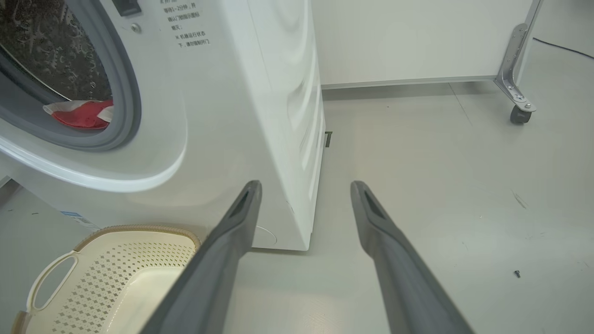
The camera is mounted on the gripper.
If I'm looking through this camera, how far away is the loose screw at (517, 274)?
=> 42.2cm
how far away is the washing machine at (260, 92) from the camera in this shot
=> 25.5cm
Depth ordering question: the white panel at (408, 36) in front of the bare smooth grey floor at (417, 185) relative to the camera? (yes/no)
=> no
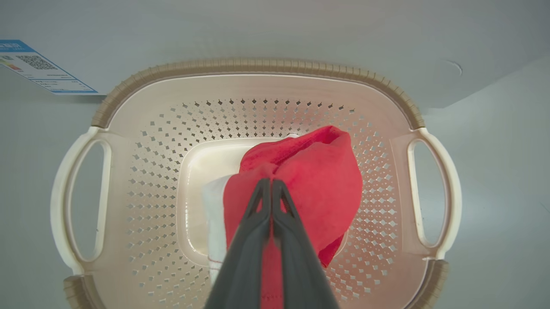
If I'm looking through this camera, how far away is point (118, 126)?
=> 17.5cm
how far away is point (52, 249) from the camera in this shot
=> 24.6cm
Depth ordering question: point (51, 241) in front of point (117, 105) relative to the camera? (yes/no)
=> no
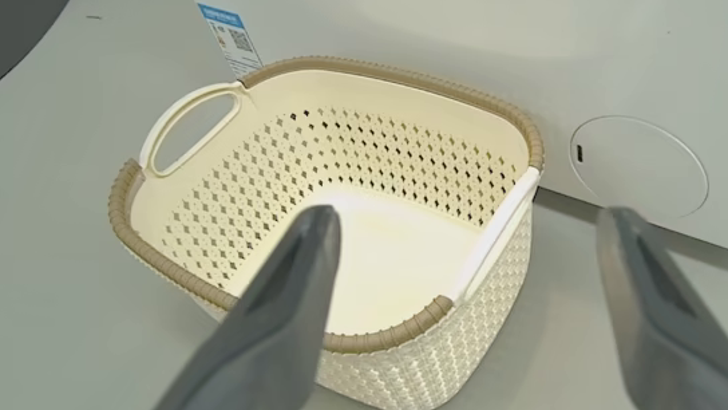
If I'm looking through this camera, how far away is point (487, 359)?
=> 53.8cm
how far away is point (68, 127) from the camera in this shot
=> 91.9cm
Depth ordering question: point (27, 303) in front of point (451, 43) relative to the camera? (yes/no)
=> no
